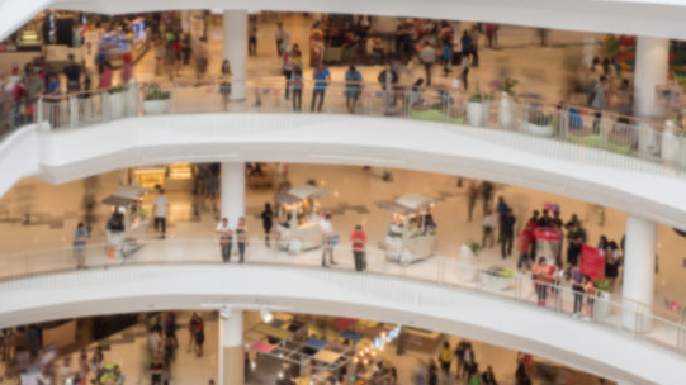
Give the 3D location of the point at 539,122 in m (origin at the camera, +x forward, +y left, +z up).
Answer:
(22.83, -3.82, 1.38)

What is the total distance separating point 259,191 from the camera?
29.7 meters

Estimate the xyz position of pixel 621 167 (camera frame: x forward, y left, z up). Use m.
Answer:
(21.19, -5.00, 0.45)

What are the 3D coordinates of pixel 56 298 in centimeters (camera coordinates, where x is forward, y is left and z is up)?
(2365, 598, -222)

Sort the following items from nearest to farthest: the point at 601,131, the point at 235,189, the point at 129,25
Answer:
the point at 601,131 → the point at 235,189 → the point at 129,25

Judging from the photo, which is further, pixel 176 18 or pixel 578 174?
pixel 176 18

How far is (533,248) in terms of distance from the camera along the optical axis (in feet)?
81.3

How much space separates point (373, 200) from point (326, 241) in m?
4.56

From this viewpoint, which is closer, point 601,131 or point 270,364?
point 601,131

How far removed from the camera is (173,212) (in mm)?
27545

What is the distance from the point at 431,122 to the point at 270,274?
4.76 metres

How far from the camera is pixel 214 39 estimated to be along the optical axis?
33.1m

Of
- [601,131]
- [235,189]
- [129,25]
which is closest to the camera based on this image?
[601,131]

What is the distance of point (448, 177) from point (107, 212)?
9.16 meters

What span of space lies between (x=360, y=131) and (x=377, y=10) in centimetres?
257

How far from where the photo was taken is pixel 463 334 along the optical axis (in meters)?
24.1

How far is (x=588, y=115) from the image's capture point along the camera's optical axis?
22030 mm

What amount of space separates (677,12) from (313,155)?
8.41 metres

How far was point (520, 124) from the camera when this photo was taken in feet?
75.8

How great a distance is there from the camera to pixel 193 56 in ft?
97.0

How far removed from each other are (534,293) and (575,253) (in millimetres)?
1723

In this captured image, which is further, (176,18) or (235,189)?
(176,18)

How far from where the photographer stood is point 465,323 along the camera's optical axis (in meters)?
23.7
